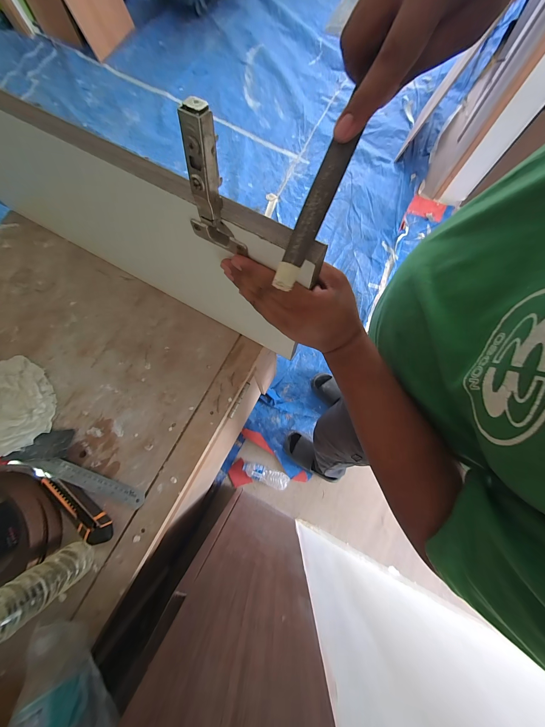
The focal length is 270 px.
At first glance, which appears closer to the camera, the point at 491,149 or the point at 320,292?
the point at 320,292

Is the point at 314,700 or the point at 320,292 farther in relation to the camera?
the point at 314,700

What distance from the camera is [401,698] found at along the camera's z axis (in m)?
0.487

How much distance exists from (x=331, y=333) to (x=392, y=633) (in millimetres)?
833

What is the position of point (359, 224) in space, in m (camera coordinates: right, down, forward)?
(0.475, -0.762, 1.480)

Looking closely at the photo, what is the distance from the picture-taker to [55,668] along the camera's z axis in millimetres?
382

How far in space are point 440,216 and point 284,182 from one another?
855 millimetres

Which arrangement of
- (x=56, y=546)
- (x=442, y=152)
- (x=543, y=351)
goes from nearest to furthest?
1. (x=543, y=351)
2. (x=56, y=546)
3. (x=442, y=152)

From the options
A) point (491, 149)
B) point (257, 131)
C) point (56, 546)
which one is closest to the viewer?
point (56, 546)

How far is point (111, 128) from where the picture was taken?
1575mm

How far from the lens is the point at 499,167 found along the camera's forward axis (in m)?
1.178

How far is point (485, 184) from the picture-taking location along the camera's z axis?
49.35 inches

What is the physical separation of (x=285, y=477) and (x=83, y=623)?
809 mm

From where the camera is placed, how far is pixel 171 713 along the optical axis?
0.277 meters

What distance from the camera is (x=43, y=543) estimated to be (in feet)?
1.429

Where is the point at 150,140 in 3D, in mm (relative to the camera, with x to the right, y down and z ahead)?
(-698, -1273, 1538)

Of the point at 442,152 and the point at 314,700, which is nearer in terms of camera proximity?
the point at 314,700

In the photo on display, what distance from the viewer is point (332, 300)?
26.6cm

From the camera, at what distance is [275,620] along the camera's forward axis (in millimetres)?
499

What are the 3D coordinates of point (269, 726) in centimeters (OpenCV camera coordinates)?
(-0.3, 45.1, 33.5)

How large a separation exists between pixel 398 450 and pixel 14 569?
1.969 feet

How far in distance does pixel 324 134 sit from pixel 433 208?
0.742 m

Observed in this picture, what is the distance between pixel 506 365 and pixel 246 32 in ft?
8.843
